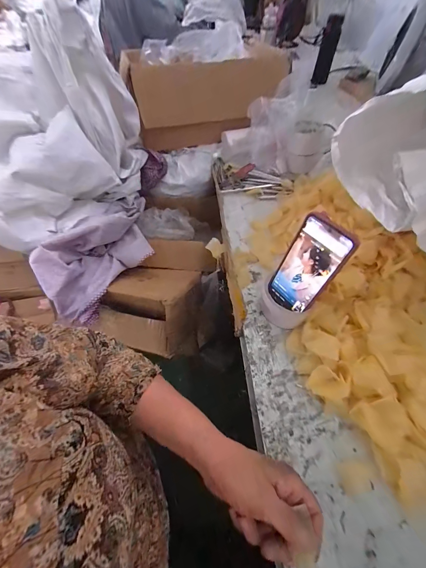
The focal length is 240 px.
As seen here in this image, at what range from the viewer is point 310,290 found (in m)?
0.349

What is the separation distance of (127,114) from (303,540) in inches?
31.33

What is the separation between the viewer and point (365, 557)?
24.5 centimetres

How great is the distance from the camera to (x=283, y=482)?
0.726 ft

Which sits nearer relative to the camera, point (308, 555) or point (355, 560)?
point (308, 555)

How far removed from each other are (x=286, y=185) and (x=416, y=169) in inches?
10.98

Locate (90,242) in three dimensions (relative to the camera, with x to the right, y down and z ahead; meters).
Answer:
(-0.283, -0.096, 0.547)

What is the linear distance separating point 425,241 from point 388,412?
25.3 centimetres

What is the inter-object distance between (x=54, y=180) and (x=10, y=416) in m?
0.507

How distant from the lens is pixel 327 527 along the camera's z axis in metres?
0.258

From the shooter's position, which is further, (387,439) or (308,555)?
(387,439)

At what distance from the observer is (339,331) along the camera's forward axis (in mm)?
356

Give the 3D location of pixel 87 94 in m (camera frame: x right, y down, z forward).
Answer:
(-0.277, -0.417, 0.519)

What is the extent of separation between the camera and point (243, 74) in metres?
0.604

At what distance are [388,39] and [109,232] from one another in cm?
200.4

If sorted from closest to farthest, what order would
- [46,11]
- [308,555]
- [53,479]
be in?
[53,479] → [308,555] → [46,11]

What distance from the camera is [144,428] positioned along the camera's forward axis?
280mm

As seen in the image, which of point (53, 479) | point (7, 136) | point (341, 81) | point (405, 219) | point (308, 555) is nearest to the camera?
point (53, 479)

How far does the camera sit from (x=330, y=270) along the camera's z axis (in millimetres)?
317

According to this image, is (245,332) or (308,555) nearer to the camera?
(308,555)

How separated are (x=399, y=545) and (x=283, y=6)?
2.405 m

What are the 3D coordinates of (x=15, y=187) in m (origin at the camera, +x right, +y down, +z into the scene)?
(-0.398, -0.194, 0.475)

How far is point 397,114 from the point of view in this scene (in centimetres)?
38.9
